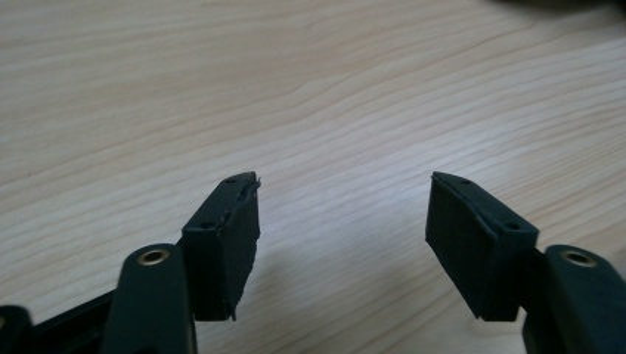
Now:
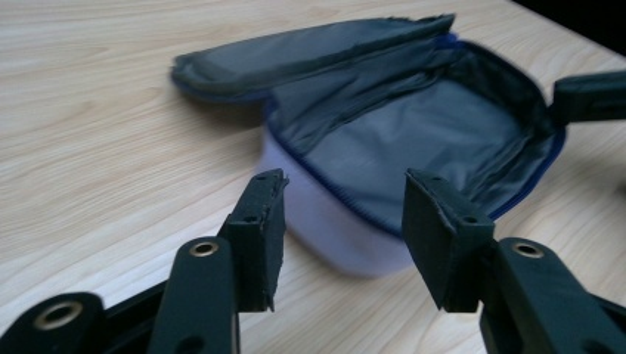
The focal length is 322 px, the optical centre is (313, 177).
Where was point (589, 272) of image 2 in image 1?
out of view
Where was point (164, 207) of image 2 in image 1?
[429, 55]
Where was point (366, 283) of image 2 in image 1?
out of view
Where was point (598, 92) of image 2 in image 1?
moved
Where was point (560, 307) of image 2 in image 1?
on the gripper
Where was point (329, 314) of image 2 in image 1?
[614, 153]
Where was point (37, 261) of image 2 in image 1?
[342, 82]
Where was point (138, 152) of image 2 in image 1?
[391, 15]
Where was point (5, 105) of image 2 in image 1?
out of view
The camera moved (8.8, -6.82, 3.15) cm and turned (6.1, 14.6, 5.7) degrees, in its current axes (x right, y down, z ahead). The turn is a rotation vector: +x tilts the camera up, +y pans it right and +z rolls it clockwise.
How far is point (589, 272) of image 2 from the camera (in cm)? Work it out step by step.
Match in image 1: out of view, so can't triangulate
Depth ≈ 18.4 cm
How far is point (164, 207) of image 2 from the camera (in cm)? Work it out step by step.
Match in image 1: (429, 55)
Lens distortion: small
Corrected for the turn = (429, 55) rotated by (-6.1, -14.6, -5.7) degrees = (330, 92)
Shift in x = 330 - 164 = 166 px
Pixels from centre = 330 - 313 = 17 px
Depth = (focal length * move right - pixels from centre * move ahead) / shift = (322 * 8.8 - 17 * 3.15) / 166 = (2833.6 - 53.55) / 166 = 2780.05 / 166 = 16.7 cm
